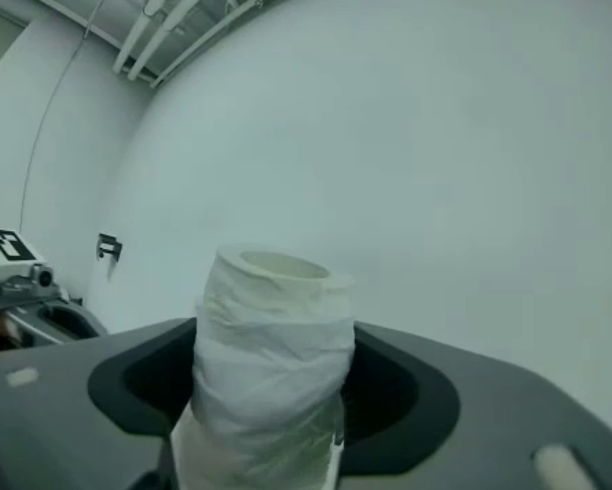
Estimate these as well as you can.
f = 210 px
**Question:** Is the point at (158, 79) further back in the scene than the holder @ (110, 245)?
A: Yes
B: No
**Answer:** A: Yes

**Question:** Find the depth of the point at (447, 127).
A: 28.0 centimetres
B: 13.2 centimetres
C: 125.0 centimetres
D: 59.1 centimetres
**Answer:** A: 28.0 centimetres

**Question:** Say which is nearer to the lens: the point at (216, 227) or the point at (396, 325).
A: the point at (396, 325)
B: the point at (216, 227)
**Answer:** A: the point at (396, 325)

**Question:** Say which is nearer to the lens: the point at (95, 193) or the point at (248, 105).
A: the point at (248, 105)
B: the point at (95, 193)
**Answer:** A: the point at (248, 105)

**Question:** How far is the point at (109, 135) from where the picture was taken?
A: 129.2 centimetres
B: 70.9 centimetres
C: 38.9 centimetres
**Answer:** A: 129.2 centimetres

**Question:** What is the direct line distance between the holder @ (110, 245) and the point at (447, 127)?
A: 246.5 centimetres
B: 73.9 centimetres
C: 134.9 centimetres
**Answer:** C: 134.9 centimetres

